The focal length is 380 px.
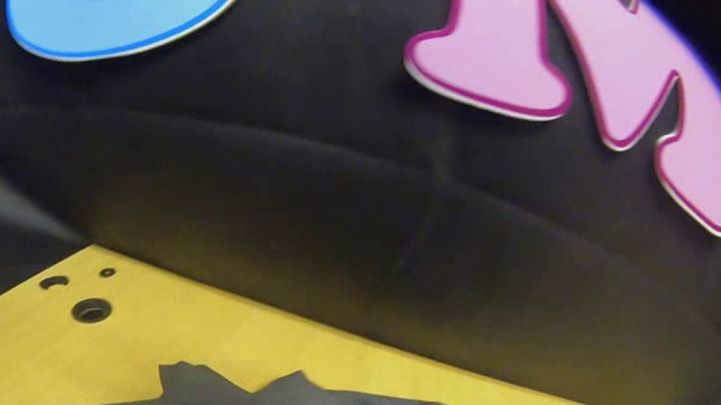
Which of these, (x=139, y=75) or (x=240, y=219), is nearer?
(x=139, y=75)

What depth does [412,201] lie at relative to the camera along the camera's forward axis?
302 millimetres

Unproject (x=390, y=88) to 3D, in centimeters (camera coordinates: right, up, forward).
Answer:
(2.8, 9.2, 25.7)

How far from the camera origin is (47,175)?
0.346m

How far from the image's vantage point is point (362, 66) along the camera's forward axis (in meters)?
0.251

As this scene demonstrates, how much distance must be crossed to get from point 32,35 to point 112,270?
0.376 meters

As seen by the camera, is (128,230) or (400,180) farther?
(128,230)

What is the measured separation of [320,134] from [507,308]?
25.0cm

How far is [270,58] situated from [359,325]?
0.318m

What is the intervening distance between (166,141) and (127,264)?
0.268 metres

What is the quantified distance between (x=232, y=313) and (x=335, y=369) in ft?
0.482

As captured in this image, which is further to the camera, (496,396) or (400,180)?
(496,396)

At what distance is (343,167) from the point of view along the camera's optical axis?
29.8 cm

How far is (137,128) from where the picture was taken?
0.298 metres

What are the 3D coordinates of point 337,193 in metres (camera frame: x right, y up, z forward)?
(-0.019, 0.008, 0.310)

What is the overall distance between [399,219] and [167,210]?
24.0 centimetres

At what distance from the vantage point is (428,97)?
25.5 centimetres

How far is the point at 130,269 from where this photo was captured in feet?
1.417

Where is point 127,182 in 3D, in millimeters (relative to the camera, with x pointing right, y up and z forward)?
(-243, 35, 340)

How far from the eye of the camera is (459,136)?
26.6cm

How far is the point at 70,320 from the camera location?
0.297 meters
